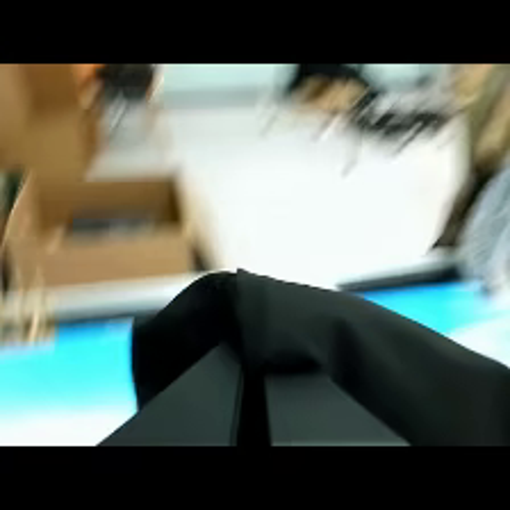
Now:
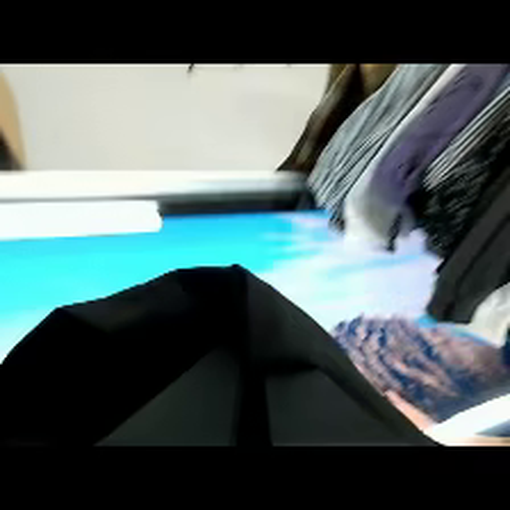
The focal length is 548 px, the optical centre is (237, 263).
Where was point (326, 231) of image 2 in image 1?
[472, 303]
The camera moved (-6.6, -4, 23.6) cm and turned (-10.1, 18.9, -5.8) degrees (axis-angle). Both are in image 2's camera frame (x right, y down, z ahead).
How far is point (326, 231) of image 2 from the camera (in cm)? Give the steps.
Same point in image 1: (472, 303)
Lens distortion: small
With the camera's turn undone = (472, 303) rotated by (10.1, -18.9, 5.8) degrees = (278, 219)
Parallax in x = 278 - 326 = -48 px
Pixels from centre = 278 - 237 = 41 px
Depth = (focal length * move right - pixels from centre * move ahead) / parallax = (548 * (-6.6) - 41 * 23.6) / (-48) = (-3616.8 - 967.6) / (-48) = -4584.4 / (-48) = 95.5 cm
